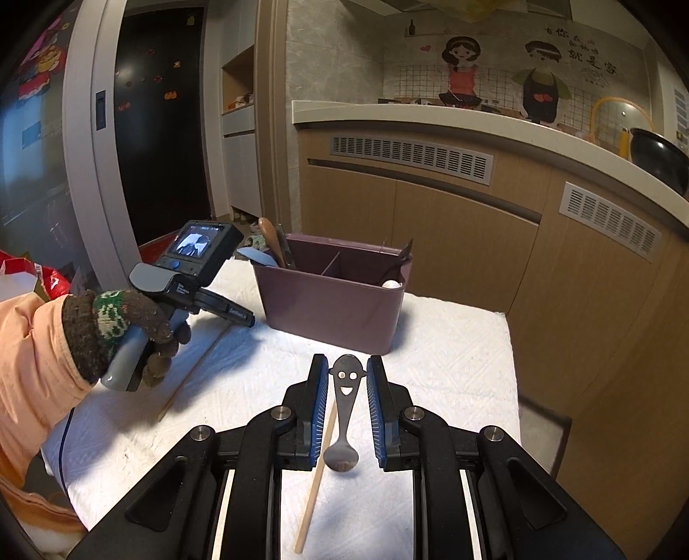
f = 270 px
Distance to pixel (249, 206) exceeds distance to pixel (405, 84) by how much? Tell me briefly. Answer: Estimated 33.4 in.
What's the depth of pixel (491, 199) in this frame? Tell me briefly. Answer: About 22.9 in.
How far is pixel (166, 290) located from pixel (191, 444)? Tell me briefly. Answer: Around 7.3 in.
